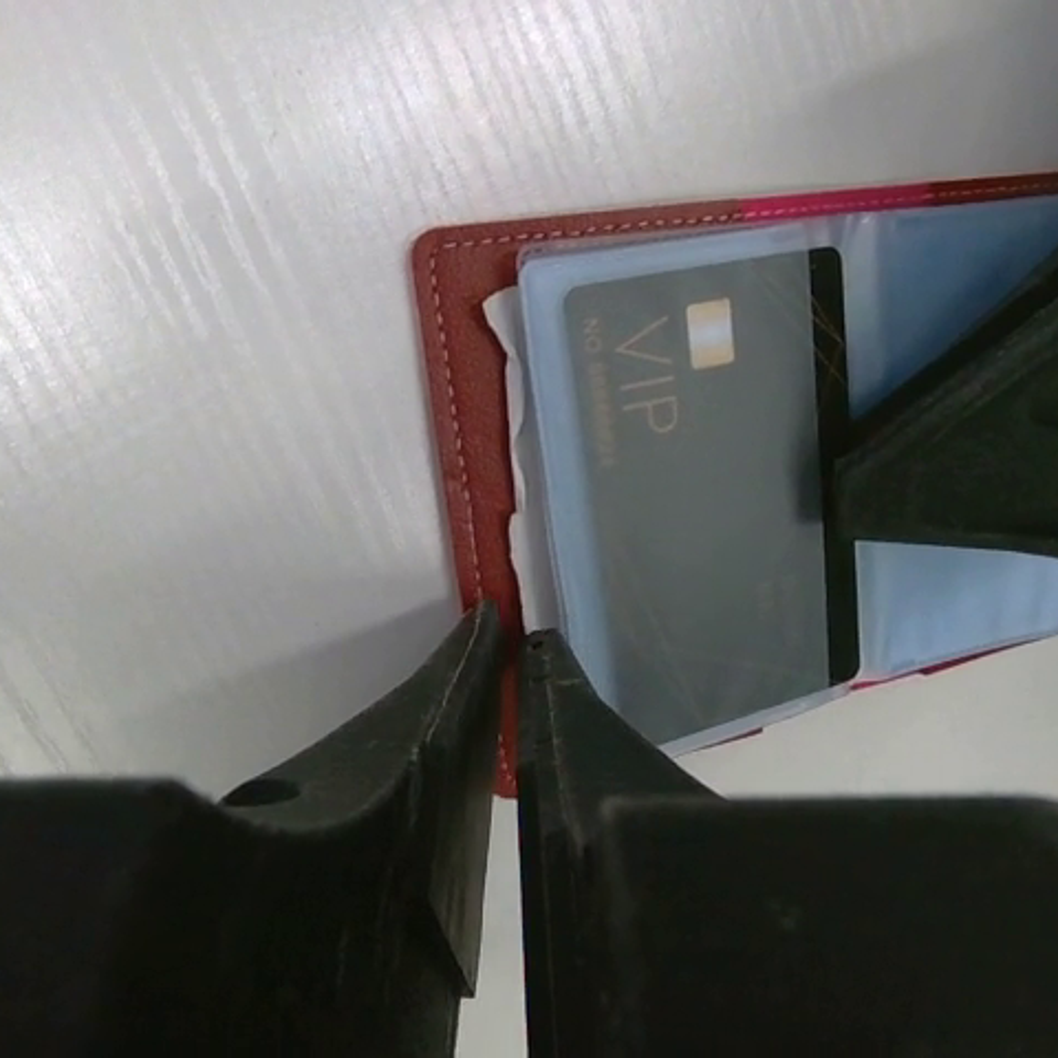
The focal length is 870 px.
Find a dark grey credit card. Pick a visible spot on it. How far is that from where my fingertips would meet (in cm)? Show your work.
Where the fingertips would meet: pixel (504, 648), depth ≈ 14.9 cm
Dark grey credit card: pixel (708, 369), depth ≈ 15.2 cm
Forward = object depth - fingertip depth = 15.2 - 14.9 = 0.3 cm
Right of the fingertips ≈ 3.6 cm
Down from the fingertips ≈ -4.9 cm
Distance = √(forward² + right² + down²) = √(0.3² + 3.6² + (-4.9)²) = 6.1 cm
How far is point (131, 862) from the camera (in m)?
0.03
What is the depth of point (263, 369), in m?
0.13
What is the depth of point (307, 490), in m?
0.14
